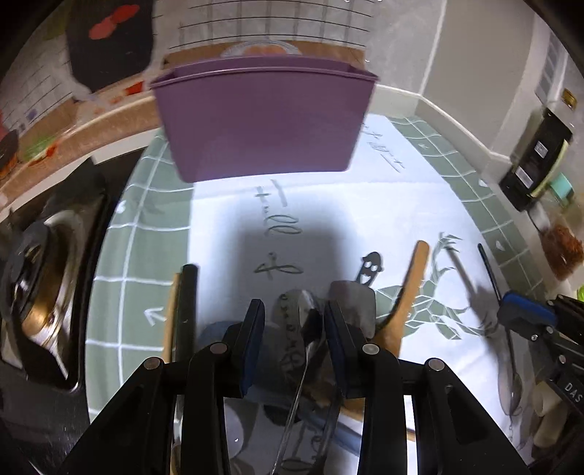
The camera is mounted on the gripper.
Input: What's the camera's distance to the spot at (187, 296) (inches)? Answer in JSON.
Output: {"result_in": 5.4}
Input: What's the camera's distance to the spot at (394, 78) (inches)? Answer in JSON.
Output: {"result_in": 11.6}
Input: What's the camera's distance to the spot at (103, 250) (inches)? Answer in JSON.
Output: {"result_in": 5.1}
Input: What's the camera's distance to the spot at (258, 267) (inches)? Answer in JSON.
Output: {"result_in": 6.1}
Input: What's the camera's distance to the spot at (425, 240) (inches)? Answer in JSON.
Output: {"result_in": 7.1}
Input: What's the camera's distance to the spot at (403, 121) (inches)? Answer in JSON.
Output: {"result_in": 12.9}
